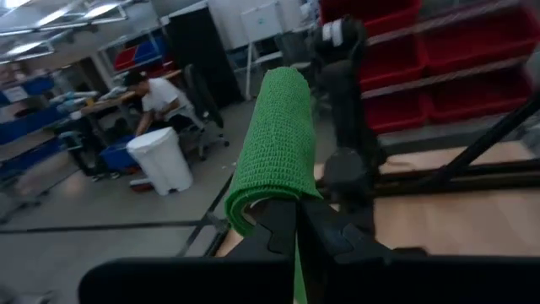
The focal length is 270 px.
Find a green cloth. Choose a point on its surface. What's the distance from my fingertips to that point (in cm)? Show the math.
Where the fingertips would meet: pixel (297, 202), depth ≈ 11.0 cm
Green cloth: pixel (276, 160), depth ≈ 10.6 cm
Ahead = object depth − fingertip depth = 10.6 − 11.0 = -0.4 cm
Right of the fingertips ≈ -0.8 cm
Down from the fingertips ≈ -1.7 cm
Straight-line distance = √(ahead² + right² + down²) = √((-0.4)² + (-0.8)² + (-1.7)²) = 1.9 cm
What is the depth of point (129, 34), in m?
5.147
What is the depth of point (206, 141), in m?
3.737
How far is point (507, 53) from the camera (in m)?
1.535
